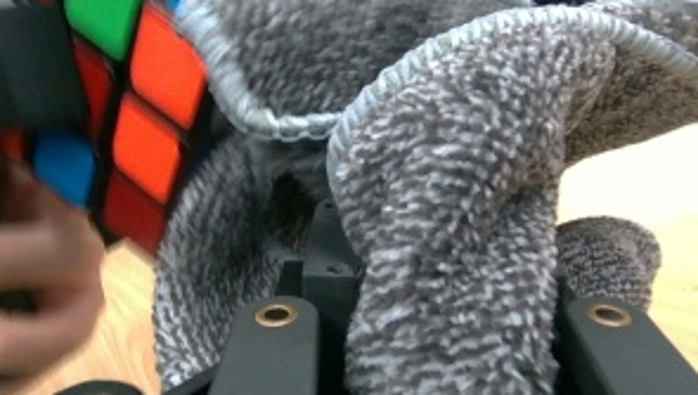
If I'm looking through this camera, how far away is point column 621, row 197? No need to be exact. The depth is 37 cm.
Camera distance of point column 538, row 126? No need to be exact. The depth is 7 cm.
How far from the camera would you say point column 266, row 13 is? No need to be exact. It's about 10 cm away.
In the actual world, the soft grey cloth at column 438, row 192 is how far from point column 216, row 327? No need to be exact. About 5 cm apart.
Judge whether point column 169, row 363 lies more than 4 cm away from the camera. Yes.
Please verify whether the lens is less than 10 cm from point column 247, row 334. Yes.
